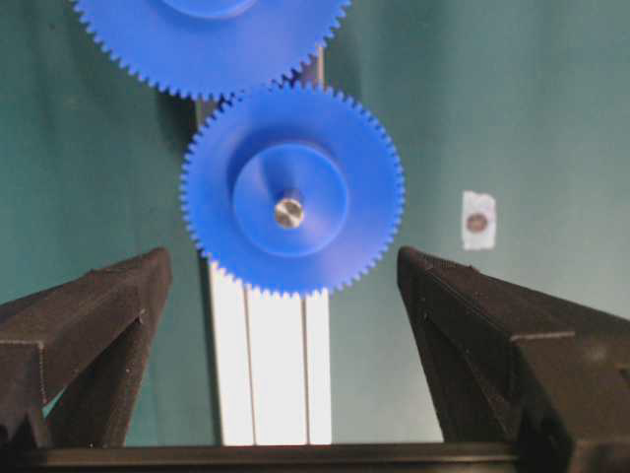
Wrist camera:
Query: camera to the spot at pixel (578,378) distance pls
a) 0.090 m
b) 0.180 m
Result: a
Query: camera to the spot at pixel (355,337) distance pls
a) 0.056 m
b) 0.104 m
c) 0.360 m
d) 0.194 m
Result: c
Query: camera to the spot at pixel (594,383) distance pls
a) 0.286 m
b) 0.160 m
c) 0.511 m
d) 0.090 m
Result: d
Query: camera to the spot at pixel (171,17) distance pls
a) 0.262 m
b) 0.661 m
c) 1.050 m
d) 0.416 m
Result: a
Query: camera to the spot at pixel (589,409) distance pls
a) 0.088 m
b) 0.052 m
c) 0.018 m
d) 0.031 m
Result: a
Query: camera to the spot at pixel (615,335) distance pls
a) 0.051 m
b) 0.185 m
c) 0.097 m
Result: c
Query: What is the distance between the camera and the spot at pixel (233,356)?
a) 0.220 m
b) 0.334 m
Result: b
